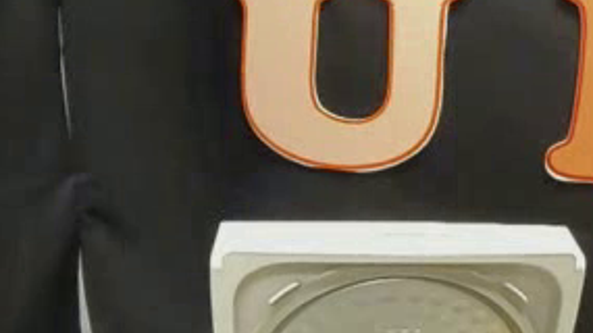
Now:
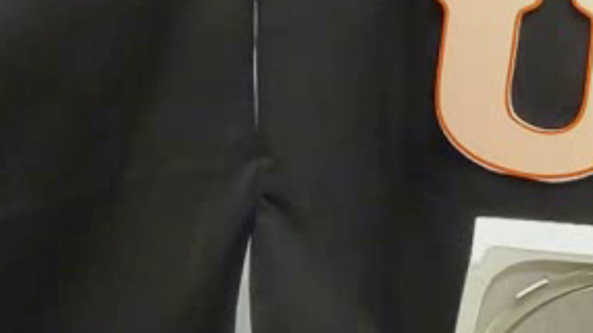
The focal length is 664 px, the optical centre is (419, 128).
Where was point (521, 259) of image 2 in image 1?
[263, 263]
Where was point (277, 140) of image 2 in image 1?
[93, 152]
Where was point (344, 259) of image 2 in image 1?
[174, 267]
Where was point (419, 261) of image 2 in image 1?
hidden
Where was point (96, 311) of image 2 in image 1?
out of view
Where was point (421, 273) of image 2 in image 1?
hidden
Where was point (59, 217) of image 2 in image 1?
out of view
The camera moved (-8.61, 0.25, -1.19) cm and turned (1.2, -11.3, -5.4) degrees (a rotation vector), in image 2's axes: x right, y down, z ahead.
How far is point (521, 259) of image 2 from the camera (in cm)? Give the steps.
Match in image 1: (263, 263)
Lens distortion: too large to triangulate
Depth ≈ 38.5 cm
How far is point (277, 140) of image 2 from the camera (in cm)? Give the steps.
Match in image 1: (93, 152)
Lens distortion: too large to triangulate
Depth ≈ 101.2 cm
